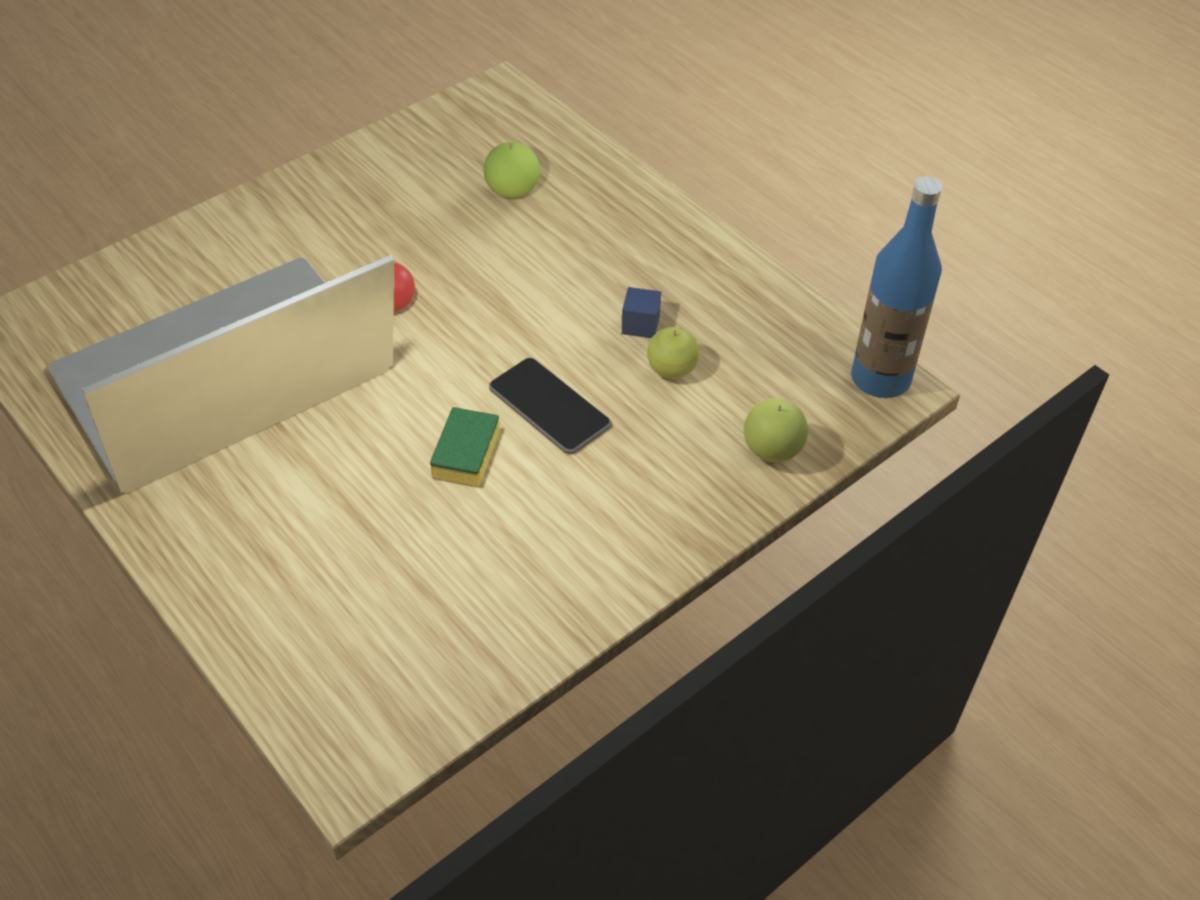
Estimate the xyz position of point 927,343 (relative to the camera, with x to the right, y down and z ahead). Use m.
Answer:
(0.641, -0.209, 2.643)

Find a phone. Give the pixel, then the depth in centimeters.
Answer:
(550,405), 164.2 centimeters

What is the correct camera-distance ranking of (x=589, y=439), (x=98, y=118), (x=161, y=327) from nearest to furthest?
1. (x=589, y=439)
2. (x=161, y=327)
3. (x=98, y=118)

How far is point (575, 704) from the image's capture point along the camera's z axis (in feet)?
6.975

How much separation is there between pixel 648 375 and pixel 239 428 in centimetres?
49.9

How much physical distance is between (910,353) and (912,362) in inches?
0.87

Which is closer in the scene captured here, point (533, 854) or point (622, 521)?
point (533, 854)

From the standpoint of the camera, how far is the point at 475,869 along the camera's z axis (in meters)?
1.124

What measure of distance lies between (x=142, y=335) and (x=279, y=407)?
24.2 cm

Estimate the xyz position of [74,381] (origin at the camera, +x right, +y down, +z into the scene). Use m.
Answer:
(-0.645, -0.084, 1.656)

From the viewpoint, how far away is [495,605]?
1.465 m

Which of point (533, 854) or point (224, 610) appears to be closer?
point (533, 854)

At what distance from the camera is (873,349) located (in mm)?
1613

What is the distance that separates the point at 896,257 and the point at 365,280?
1.947ft

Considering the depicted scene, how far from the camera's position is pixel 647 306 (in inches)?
67.05

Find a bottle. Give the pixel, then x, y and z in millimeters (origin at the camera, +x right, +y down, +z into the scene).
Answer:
[900,300], at (343, -171, 1540)

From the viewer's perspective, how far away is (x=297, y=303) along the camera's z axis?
1.452 m

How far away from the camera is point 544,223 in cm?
186.9

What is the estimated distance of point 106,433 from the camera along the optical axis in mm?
1438
